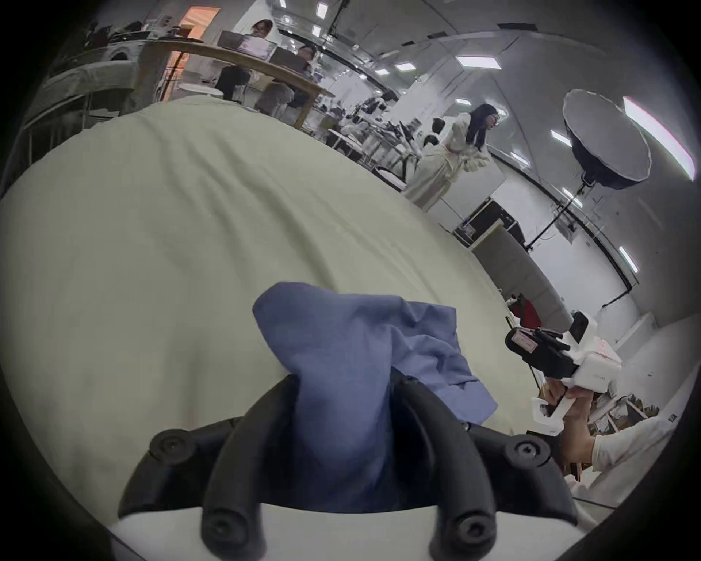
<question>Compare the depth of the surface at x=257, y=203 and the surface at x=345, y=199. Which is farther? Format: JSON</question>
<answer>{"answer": "surface at x=345, y=199"}</answer>
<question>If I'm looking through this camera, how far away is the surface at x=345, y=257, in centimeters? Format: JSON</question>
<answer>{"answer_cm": 27.8}</answer>
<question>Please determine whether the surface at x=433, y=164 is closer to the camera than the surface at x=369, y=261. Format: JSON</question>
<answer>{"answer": false}</answer>
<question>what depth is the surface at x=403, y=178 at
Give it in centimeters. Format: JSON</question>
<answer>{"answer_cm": 299.6}</answer>
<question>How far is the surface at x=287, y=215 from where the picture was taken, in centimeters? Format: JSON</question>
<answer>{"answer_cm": 25.9}</answer>
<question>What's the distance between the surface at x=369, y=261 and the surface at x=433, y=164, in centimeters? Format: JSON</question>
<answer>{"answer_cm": 167.1}</answer>
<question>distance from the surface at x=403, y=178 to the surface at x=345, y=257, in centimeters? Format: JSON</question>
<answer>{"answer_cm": 327.4}</answer>
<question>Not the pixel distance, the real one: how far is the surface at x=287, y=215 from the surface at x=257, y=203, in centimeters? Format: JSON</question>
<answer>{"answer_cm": 4.3}</answer>
